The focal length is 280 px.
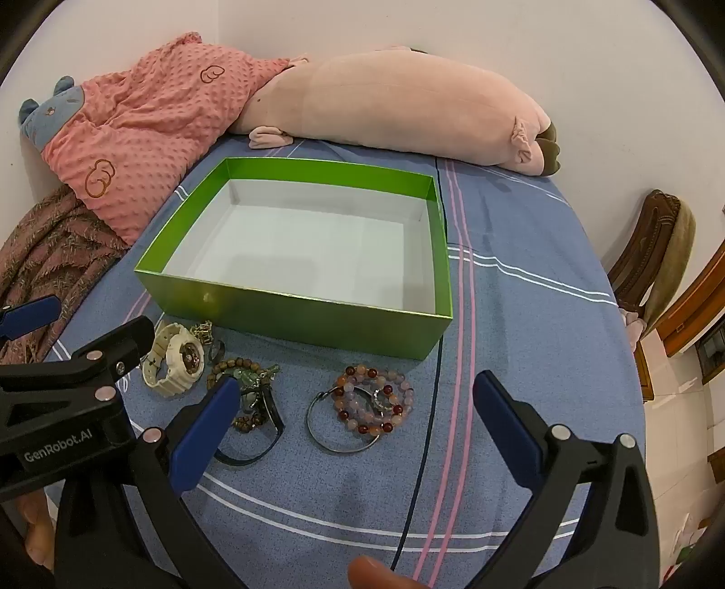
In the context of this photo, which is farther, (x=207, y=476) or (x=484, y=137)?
(x=484, y=137)

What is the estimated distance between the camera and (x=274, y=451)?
0.621 ft

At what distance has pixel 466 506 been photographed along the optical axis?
0.551ft

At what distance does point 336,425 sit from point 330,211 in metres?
0.27

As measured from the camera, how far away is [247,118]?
46.2cm

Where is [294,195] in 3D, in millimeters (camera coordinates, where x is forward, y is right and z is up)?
(367, -89, 143)

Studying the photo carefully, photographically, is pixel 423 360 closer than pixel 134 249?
Yes

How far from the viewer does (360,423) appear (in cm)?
20.4

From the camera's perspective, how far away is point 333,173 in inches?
12.99

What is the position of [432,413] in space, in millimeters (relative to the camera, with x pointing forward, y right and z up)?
(219, 64, -100)

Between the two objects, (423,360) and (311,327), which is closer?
(311,327)

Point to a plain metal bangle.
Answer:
[338, 435]

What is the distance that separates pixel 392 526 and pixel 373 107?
0.57 m

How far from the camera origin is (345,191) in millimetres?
360

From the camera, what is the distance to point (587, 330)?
0.28 metres

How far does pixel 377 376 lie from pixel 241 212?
0.931 ft

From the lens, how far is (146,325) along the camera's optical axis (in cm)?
10.4

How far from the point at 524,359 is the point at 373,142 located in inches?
17.31
